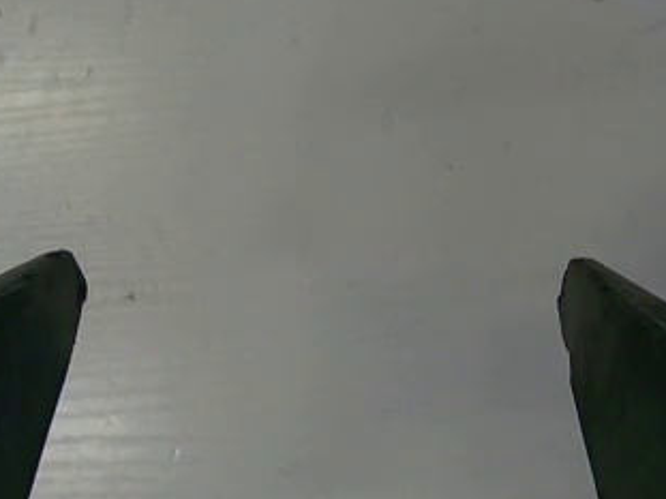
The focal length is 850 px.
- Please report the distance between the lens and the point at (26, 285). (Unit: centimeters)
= 13.0
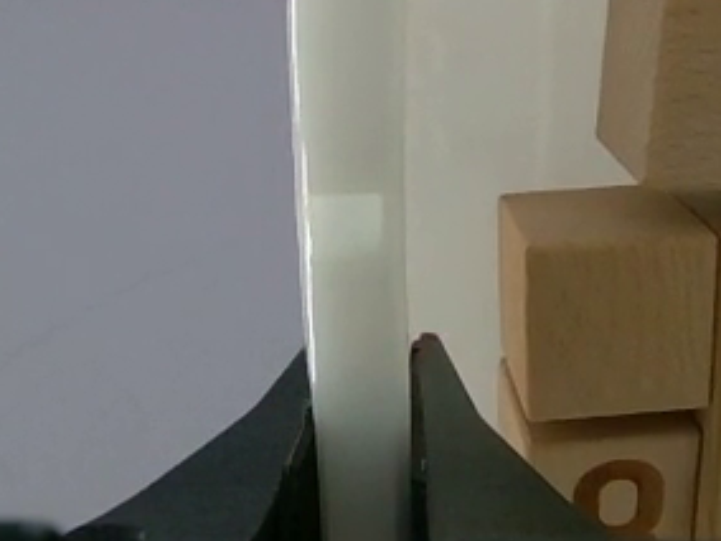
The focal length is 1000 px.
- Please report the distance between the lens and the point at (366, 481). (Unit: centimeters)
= 8.9
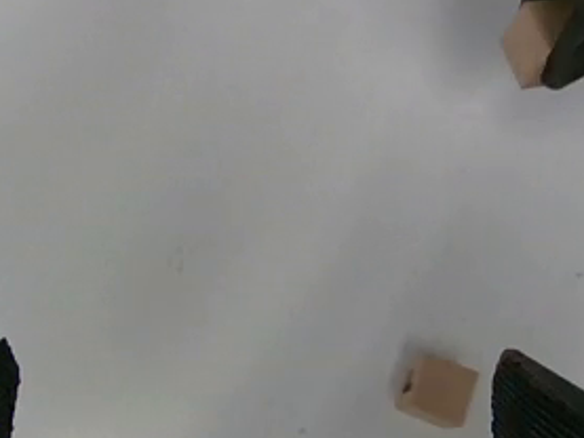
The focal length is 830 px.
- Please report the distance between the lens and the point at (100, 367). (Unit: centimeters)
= 42.7
